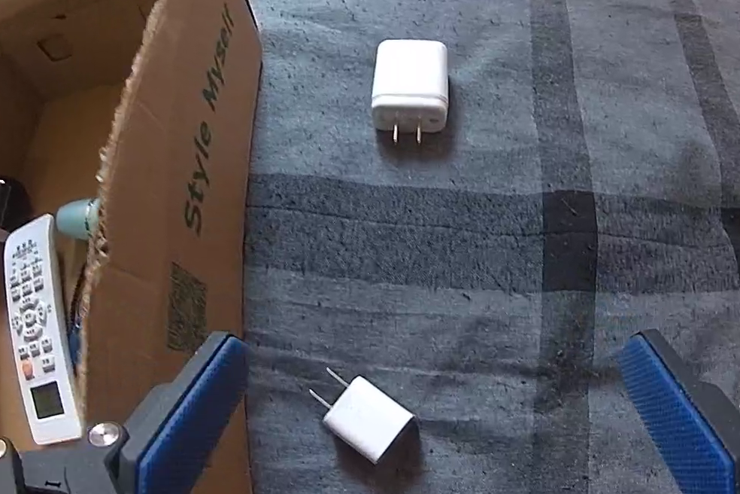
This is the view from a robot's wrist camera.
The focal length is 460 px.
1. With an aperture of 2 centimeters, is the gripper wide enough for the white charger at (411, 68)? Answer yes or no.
No.
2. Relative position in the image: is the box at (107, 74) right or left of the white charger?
Left.
